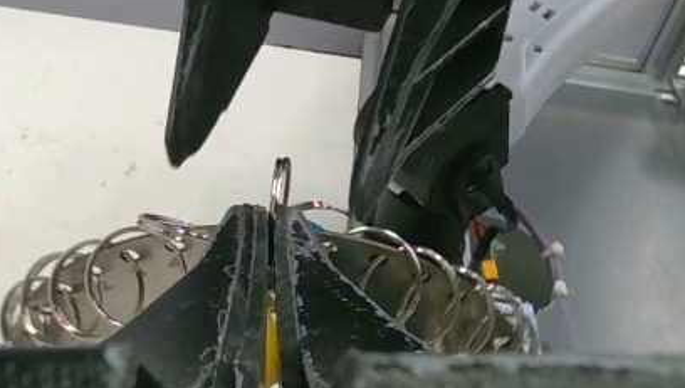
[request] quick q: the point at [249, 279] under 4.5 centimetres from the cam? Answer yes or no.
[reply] no
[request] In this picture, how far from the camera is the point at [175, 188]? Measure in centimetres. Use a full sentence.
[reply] Seen from the camera, the point at [175, 188] lies at a depth of 53.2 centimetres.
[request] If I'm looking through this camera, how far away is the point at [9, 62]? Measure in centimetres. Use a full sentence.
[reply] The depth of the point at [9, 62] is 60.6 centimetres.
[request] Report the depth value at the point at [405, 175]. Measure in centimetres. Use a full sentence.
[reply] Along the camera's viewing axis, the point at [405, 175] is 42.7 centimetres out.
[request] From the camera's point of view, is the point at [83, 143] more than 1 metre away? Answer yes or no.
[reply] no
